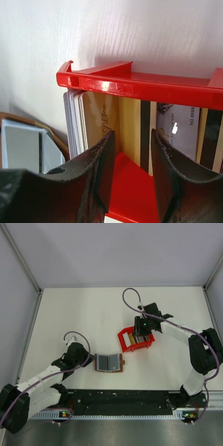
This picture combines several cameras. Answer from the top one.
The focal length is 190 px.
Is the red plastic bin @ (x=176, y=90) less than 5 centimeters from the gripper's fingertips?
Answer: No
